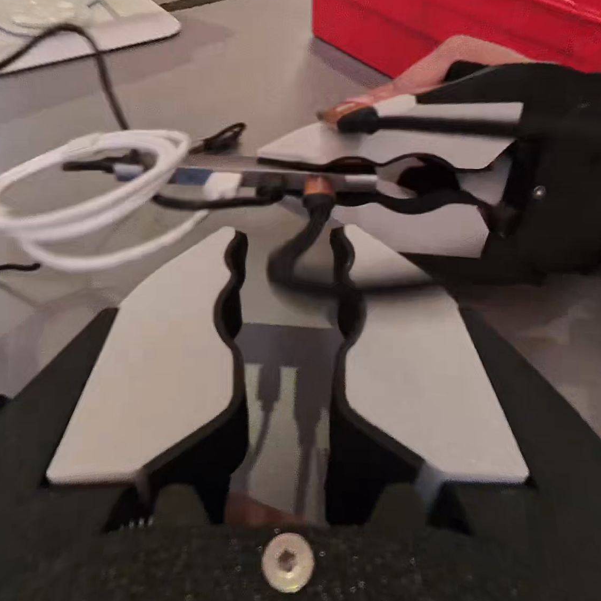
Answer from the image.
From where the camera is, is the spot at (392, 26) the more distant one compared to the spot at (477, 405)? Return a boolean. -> true
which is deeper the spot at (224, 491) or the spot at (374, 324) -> the spot at (224, 491)
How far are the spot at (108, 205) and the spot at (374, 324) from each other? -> 7.8 centimetres
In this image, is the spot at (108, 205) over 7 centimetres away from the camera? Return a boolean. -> true
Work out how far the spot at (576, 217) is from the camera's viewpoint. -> 17.7 centimetres
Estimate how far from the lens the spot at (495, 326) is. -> 24.1 centimetres
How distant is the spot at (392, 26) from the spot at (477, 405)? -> 38.2 centimetres
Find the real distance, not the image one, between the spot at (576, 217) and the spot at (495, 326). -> 8.1 centimetres
